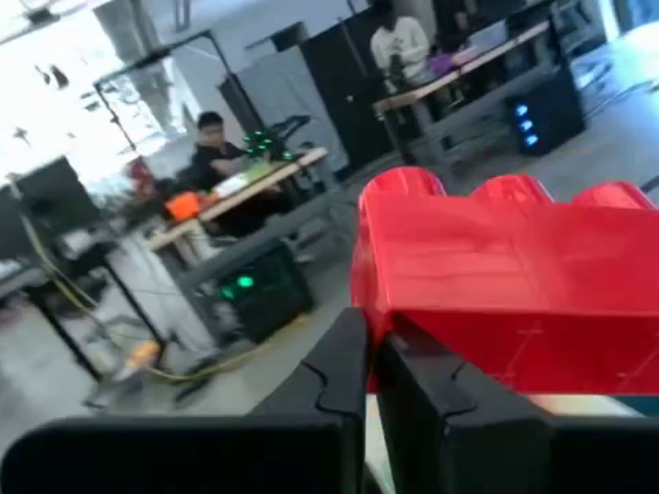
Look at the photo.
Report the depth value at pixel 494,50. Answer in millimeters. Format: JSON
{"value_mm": 3429}

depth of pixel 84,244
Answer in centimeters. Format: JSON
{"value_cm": 288.2}

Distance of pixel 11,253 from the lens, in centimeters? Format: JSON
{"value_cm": 266.4}

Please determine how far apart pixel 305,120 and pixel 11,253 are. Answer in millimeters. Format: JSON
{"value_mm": 2097}

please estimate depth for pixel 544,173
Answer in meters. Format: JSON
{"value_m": 3.129}

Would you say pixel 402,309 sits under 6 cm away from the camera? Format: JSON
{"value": false}

